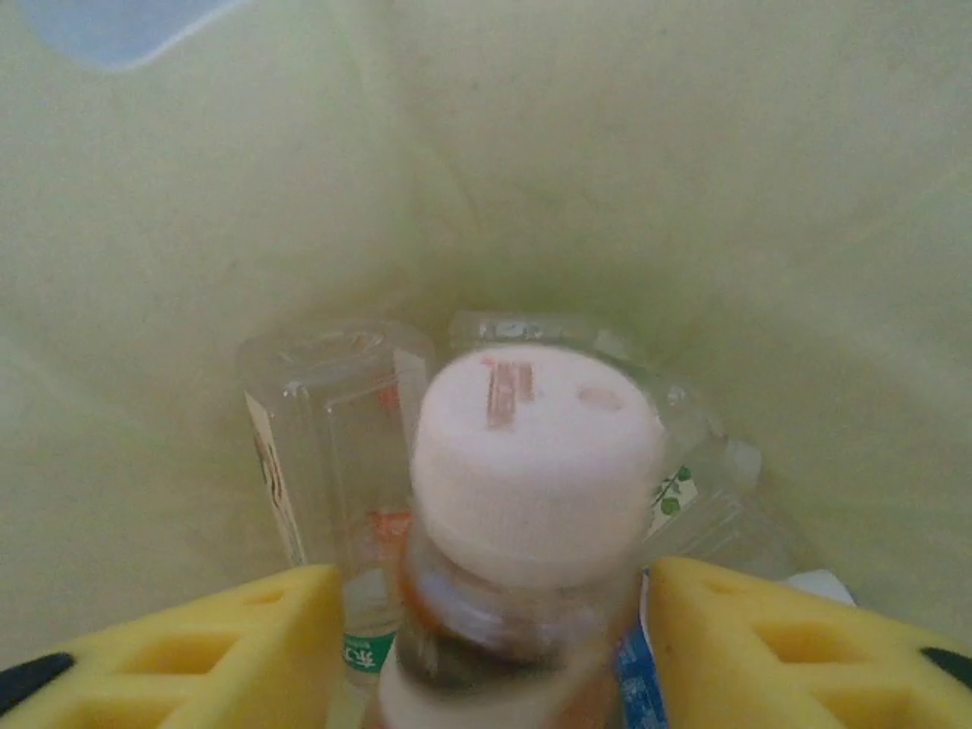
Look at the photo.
From the end effector fingertips to the white-capped bottle located at [535, 456] it is 3 centimetres.
